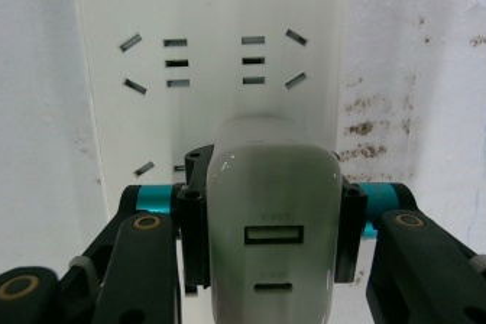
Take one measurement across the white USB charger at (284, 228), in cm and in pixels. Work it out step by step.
Actual size ≈ 3.1 cm
Opposite edges: (209, 228), (337, 228)
Size in pixels = 337 - 209 = 128 px
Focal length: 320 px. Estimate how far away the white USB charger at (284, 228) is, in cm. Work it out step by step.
Distance = focal length · actual size / size in pixels = 320 · 3.1 / 128 = 7.8 cm
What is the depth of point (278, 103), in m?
0.108
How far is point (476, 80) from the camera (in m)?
0.137
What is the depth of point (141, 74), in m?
0.103
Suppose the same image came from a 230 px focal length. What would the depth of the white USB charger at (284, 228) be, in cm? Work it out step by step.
Distance = focal length · actual size / size in pixels = 230 · 3.1 / 128 = 5.6 cm
